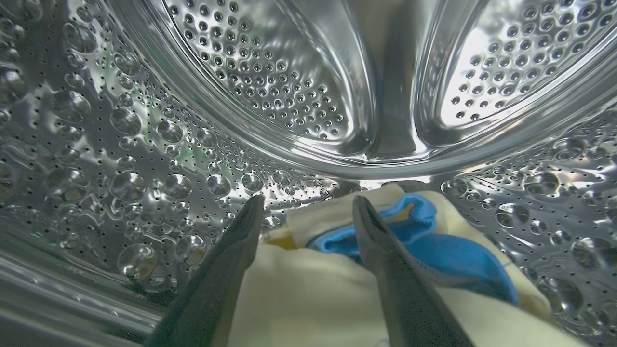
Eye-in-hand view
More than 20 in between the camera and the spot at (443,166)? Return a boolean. False
